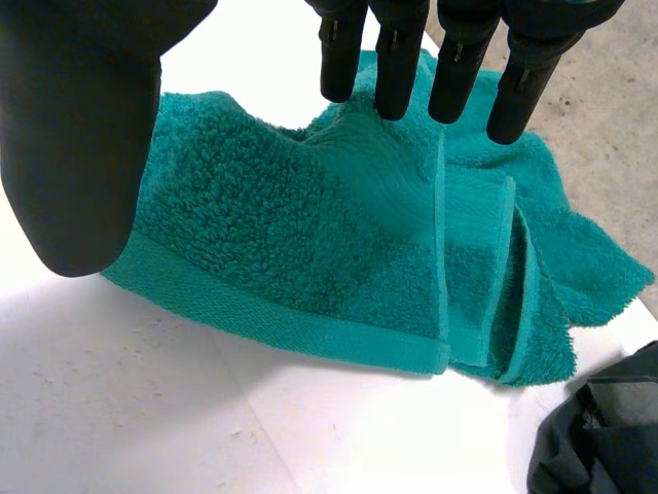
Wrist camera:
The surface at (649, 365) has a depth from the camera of 0.296 metres.
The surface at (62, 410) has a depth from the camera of 0.114 metres.
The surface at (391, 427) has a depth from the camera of 0.177 metres.
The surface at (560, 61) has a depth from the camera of 0.515 metres.
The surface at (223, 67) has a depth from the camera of 0.260 metres.
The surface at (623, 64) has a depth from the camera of 0.479 metres.
